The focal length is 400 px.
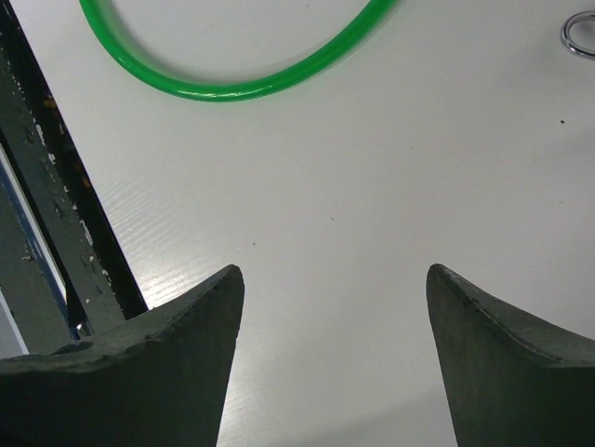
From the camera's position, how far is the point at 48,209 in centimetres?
37.5

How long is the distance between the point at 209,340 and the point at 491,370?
0.073 m

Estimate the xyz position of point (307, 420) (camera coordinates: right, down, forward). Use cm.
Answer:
(0.8, 14.9, 30.2)

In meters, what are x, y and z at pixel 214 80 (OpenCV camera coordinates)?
(-0.061, -0.107, 0.306)

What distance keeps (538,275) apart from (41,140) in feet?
1.352

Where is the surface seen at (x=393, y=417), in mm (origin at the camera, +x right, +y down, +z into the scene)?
(68, 138, 277)

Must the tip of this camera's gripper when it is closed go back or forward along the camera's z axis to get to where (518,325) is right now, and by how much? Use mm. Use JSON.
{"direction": "back", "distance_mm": 66}

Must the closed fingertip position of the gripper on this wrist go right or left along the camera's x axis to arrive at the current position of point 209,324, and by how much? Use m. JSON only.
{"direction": "left", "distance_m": 0.038}

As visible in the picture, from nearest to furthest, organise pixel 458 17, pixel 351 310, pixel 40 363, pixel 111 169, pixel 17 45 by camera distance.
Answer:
1. pixel 40 363
2. pixel 458 17
3. pixel 351 310
4. pixel 111 169
5. pixel 17 45

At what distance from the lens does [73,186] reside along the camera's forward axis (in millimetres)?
373

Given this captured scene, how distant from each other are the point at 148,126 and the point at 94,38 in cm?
8.9

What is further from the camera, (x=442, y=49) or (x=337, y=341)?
(x=337, y=341)

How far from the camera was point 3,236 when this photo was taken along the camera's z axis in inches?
15.52

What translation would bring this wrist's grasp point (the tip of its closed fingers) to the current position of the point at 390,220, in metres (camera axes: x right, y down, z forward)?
(0.049, -0.020, 0.118)

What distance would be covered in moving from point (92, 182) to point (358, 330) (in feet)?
0.837

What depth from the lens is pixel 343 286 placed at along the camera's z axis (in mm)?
282

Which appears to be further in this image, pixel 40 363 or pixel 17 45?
pixel 17 45

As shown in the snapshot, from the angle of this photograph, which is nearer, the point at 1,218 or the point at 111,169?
the point at 111,169

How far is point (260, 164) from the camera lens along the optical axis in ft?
0.977

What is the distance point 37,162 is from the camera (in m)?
0.376

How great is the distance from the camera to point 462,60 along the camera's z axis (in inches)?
9.47

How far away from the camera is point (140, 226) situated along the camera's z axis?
0.343 metres

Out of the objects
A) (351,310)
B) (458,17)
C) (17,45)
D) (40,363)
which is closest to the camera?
(40,363)

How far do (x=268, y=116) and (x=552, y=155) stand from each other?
7.47 inches

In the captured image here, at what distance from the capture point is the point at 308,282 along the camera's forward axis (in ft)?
0.958

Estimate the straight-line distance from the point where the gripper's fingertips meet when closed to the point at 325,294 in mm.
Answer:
143

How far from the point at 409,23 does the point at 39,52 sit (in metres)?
0.317
